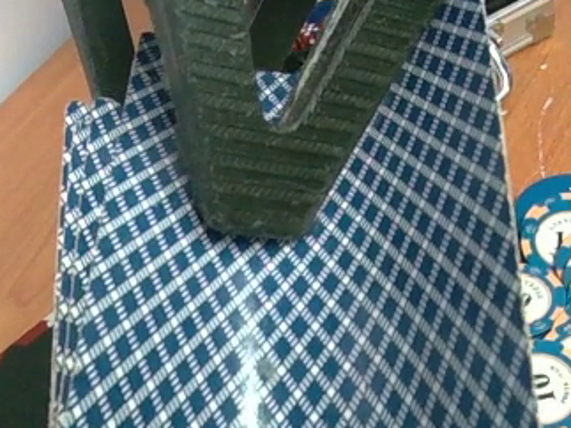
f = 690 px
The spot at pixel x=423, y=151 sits 8.5 cm from the camera.
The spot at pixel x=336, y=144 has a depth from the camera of 8.7 cm.
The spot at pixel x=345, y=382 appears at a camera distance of 7.3 cm.
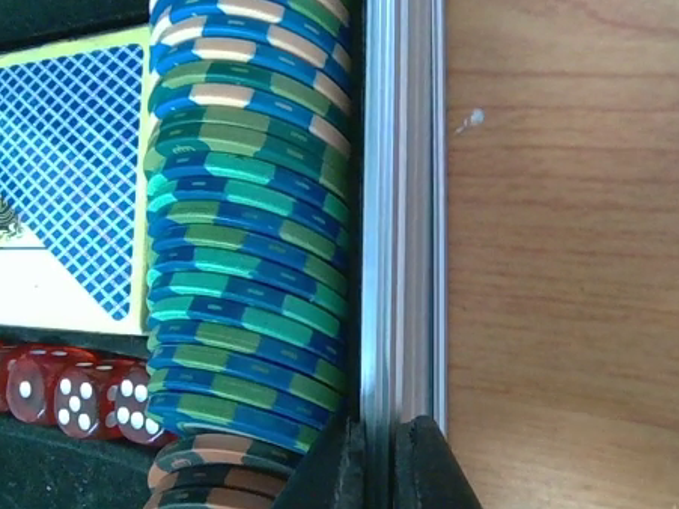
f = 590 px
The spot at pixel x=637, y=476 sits 10.0 cm from the camera.
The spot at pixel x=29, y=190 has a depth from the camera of 13.7 cm.
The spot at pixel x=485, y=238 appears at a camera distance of 11.5 cm.
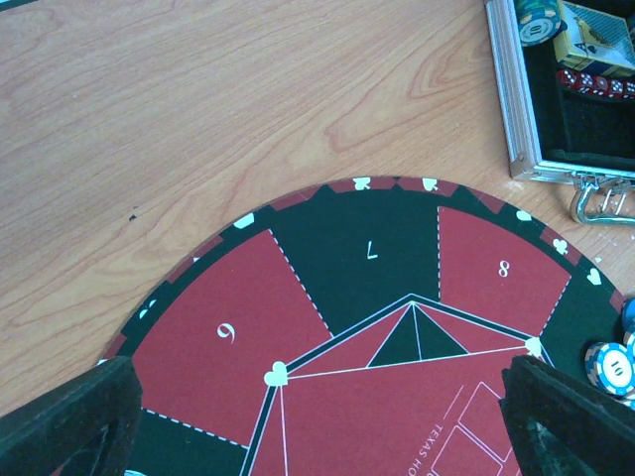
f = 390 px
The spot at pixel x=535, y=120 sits 35.5 cm from the camera.
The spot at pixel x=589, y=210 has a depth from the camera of 35.5 cm.
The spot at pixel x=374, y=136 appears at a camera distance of 31.9 cm.
